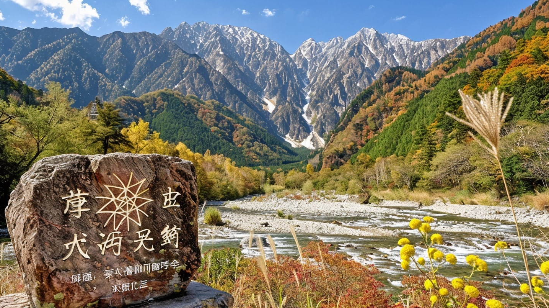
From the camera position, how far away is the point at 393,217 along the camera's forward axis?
20.8m

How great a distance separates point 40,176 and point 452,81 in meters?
72.3

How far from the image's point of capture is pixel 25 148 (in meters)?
15.7

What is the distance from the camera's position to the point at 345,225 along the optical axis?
713 inches

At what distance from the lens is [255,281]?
542 cm

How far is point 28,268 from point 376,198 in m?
34.4

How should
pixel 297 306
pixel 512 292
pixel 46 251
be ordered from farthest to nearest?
pixel 512 292 > pixel 297 306 > pixel 46 251

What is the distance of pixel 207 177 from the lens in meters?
38.0

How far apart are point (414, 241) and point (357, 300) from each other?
10.3 m

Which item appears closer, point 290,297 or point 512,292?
point 290,297

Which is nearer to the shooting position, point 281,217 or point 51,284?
point 51,284

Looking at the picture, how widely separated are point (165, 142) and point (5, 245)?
63.5ft

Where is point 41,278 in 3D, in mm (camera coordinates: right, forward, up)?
(-2364, 2773, -1263)

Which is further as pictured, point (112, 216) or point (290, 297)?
point (290, 297)

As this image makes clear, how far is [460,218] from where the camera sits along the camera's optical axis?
18258mm

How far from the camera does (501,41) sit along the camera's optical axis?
193 ft

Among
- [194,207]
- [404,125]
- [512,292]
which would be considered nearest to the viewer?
[194,207]

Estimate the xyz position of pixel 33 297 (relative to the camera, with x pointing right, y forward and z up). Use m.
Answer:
(-2.52, 2.85, -1.50)

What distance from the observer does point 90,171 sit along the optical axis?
316 cm

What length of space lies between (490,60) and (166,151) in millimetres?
68180

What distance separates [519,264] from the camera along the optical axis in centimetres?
885

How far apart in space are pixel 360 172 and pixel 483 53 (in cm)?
4553

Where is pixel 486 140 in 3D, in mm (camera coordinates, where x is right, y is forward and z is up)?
(926, 1176, 59)
